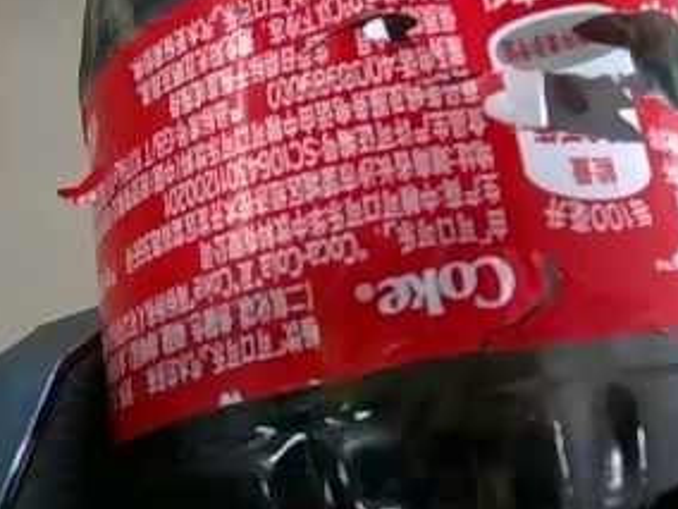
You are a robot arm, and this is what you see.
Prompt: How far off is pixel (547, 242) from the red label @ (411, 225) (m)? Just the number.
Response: 0.009

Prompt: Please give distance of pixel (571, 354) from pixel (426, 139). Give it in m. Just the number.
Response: 0.018

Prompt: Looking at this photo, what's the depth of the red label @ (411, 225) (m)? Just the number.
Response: 0.065

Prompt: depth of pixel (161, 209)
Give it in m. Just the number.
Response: 0.071

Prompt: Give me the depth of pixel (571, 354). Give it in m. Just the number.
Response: 0.063

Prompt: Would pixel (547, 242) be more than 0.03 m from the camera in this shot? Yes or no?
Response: yes

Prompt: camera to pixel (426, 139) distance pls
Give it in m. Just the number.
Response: 0.066

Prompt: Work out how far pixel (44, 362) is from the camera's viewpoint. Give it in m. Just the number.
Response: 0.077

